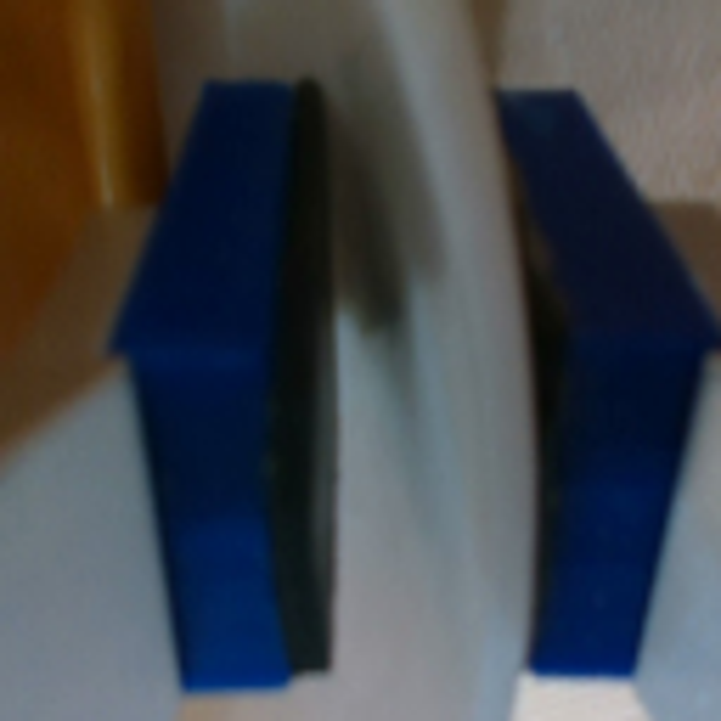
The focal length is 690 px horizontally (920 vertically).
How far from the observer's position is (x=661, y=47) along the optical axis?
82 mm

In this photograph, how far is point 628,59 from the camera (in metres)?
0.083

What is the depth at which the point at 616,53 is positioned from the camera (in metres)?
0.083

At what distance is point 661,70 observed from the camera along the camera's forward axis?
3.27 inches
